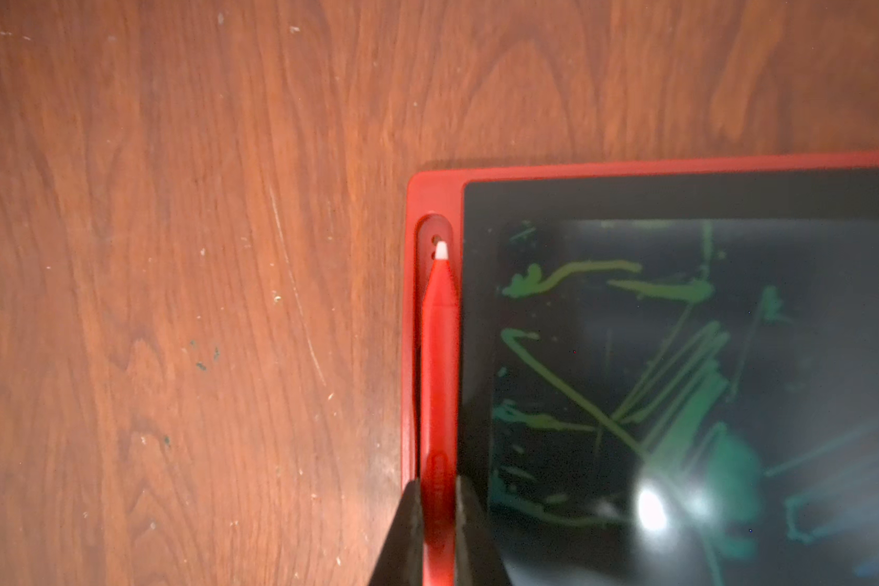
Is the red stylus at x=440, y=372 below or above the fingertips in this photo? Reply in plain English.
In the photo, the red stylus at x=440, y=372 is above the fingertips.
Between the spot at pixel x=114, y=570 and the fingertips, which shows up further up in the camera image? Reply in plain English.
The fingertips are further up in the camera image.
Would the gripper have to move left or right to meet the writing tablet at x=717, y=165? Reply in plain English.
To center on the writing tablet at x=717, y=165, the arm must translate right.
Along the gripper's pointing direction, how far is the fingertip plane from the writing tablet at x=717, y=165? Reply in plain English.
Counting only the direction the gripper points, the writing tablet at x=717, y=165 is ahead of the jaw tips by 16 millimetres.
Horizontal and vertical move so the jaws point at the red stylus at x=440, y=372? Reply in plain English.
The alignment correction needed for the red stylus at x=440, y=372 in the gripper frame is 2 millimetres left and 34 millimetres up.
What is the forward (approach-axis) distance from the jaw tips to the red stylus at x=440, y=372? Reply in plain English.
Moving straight along its axis, the tool tip reaches the level of the red stylus at x=440, y=372 after 8 millimetres.
